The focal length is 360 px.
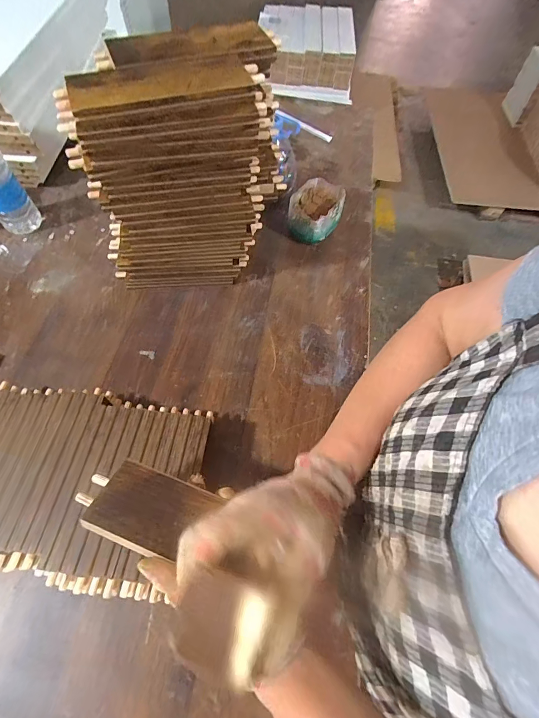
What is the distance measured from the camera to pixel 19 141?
0.622 meters

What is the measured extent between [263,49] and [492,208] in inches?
68.38

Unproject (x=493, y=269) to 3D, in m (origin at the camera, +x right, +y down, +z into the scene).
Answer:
(0.948, -0.380, 1.537)

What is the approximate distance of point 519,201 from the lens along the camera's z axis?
66.66 inches

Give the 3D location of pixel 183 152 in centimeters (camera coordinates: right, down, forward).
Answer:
(-9.1, -21.9, 38.5)

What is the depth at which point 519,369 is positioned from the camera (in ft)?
0.689

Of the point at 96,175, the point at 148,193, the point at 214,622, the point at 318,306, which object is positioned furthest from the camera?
the point at 318,306

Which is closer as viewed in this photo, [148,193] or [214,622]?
[214,622]

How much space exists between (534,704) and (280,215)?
690mm

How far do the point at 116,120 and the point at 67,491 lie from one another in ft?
1.252

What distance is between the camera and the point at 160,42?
0.390 metres

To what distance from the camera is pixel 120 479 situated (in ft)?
1.086

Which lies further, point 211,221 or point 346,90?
point 346,90

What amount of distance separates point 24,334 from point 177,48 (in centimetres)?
43.0

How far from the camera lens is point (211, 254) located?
55.7cm

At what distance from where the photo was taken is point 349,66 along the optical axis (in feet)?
5.209

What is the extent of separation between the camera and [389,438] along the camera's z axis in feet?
0.958

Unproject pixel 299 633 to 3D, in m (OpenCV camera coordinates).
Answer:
(0.023, 0.212, 0.281)

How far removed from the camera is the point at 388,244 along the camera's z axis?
175.8 cm

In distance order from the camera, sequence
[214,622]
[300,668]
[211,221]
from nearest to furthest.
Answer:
[214,622], [300,668], [211,221]

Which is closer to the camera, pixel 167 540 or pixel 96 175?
pixel 167 540

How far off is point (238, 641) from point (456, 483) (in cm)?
14.5

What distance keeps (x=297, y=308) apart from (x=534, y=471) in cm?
45.4
